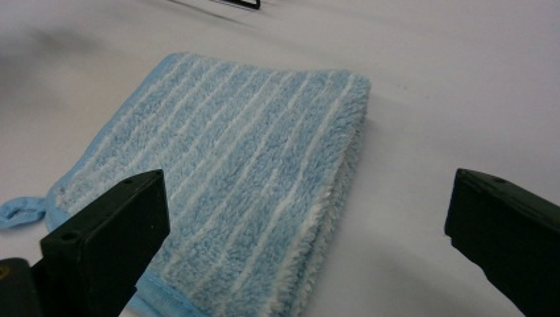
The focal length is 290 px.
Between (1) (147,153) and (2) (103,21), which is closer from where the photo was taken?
(1) (147,153)

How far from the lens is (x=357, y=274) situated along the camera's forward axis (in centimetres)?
12.5

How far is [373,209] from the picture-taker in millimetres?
142

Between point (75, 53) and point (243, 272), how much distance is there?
299 mm

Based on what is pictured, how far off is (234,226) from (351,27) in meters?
0.189

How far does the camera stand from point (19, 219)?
17.3 cm

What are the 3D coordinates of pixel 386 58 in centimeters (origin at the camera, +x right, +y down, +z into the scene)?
(7.7, -7.2, 20.6)

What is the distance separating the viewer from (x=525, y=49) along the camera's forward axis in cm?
18.9

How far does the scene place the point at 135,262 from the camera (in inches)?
2.91

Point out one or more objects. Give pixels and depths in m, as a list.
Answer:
- towel (231, 172): 0.163 m

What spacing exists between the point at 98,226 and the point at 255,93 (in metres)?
0.140

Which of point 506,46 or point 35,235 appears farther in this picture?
point 506,46

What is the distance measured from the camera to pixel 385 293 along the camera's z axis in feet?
0.391

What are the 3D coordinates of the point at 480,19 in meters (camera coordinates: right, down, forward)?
(0.152, -0.105, 0.216)

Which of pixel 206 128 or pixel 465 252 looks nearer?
pixel 465 252

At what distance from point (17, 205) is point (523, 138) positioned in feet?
0.979

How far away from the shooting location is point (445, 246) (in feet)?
0.414

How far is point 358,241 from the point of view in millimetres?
134
